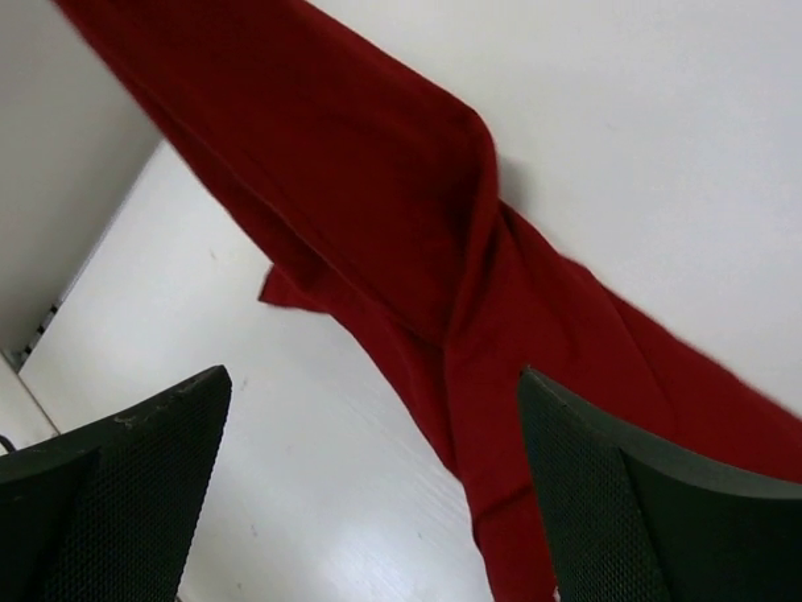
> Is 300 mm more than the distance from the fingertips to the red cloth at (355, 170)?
Yes.
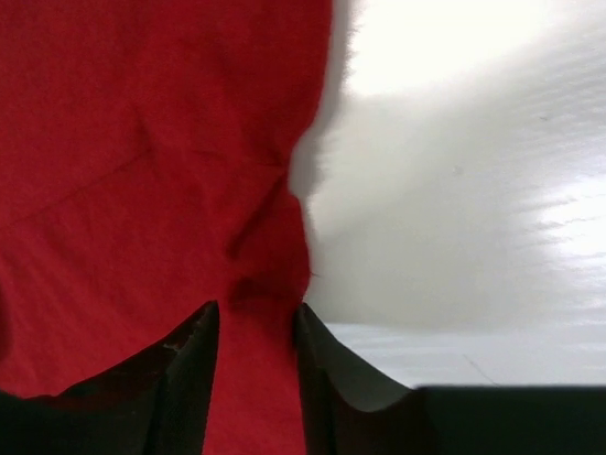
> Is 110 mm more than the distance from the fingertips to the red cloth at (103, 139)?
Yes.
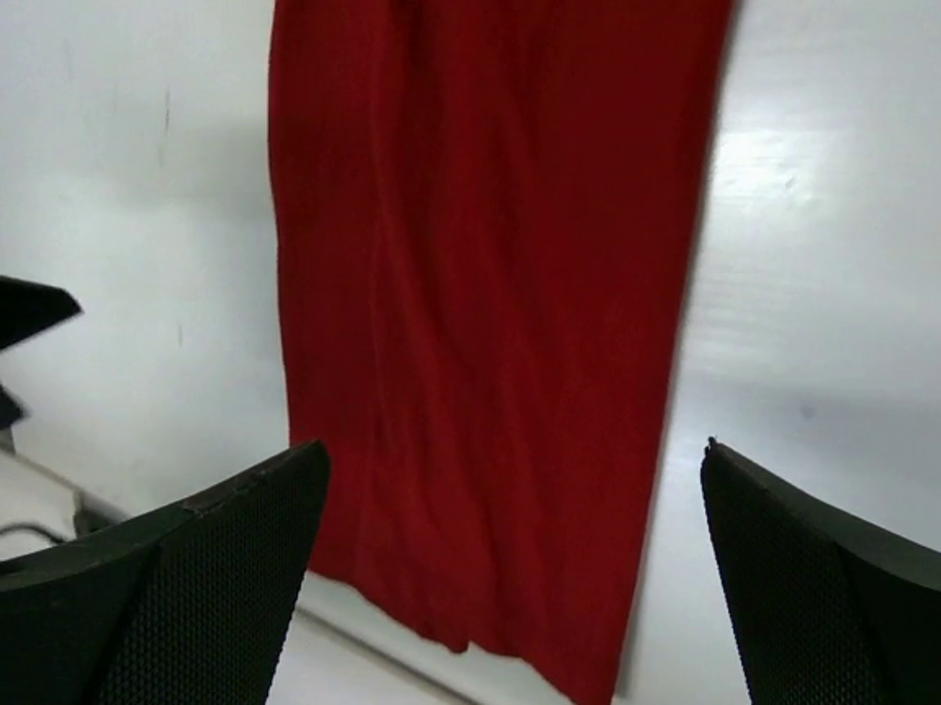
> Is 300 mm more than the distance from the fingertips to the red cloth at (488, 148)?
Yes.
